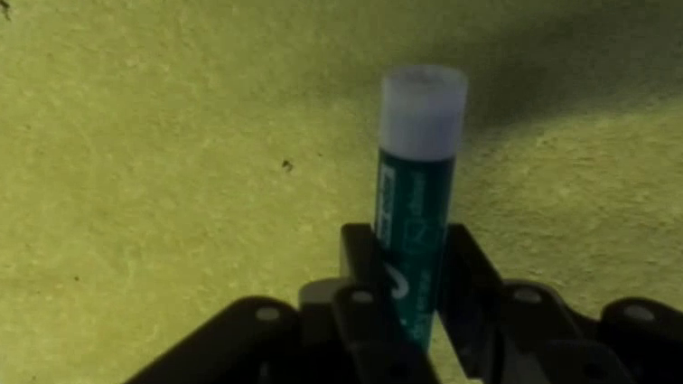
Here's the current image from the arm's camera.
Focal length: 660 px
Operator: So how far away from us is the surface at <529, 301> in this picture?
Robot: Around 12.9 centimeters.
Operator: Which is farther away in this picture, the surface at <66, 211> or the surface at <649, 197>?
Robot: The more distant is the surface at <66, 211>.
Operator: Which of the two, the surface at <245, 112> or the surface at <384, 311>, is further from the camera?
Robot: I'd go with the surface at <245, 112>.
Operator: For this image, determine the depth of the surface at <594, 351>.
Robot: Estimated at 10.7 centimeters.
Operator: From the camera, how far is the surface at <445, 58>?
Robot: 20.2 centimeters.
